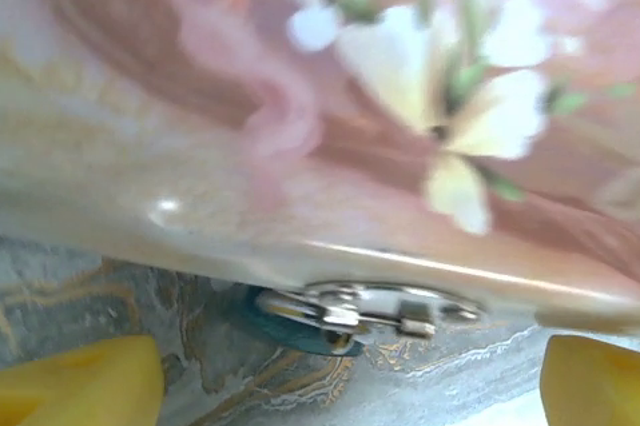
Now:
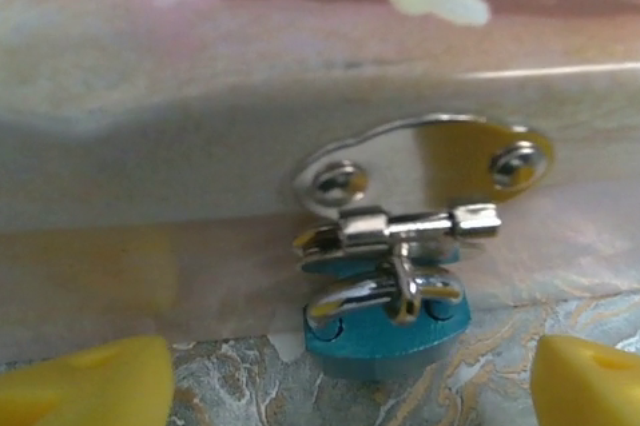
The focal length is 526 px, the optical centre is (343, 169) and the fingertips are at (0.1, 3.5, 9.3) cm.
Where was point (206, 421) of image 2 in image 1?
[135, 319]
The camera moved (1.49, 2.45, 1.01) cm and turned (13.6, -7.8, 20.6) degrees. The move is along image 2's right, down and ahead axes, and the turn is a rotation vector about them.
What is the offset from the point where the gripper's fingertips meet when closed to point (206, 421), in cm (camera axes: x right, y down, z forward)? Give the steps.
Match in image 1: (135, 319)
Lens distortion: small
Without the rotation = (135, 319) rotated by (-13.6, 7.8, -20.6) degrees = (287, 514)
Shift in y = 514 - 421 = 93 px
Pixels from centre = 514 - 169 = 345 px
Depth = (focal length · move down - pixels from centre · move ahead) / shift = (526 · 2.45 - 345 · 1.01) / 93 = (1288.7 - 348.45) / 93 = 940.25 / 93 = 10.1 cm
Right of the camera = (x - centre x) · depth / focal length = (206 - 343) · 10.1 / 526 = -2.6 cm
Down from the camera = (y - centre y) · depth / focal length = (421 - 169) · 10.1 / 526 = 4.8 cm
Offset = (right, down, depth) - fingertips = (-2.6, 4.8, 10.1) - (0.1, 3.5, 9.3) = (-2.7, 1.3, 0.8) cm
Between the fingers? maybe
